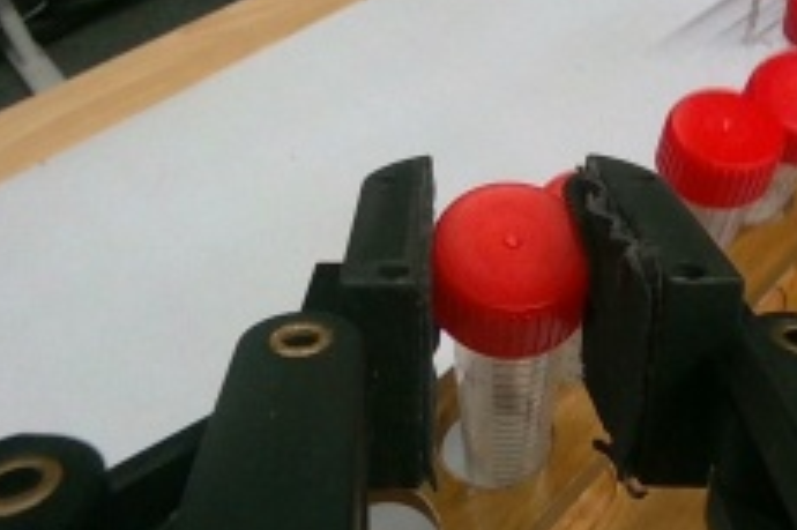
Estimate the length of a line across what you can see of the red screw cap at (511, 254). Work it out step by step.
True size ≈ 2.3 cm
Opposite edges: (511, 185), (511, 358)
Size in pixels = 358 − 185 = 173 px
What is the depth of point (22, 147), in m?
0.403
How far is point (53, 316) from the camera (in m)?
0.289
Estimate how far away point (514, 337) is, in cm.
9.1
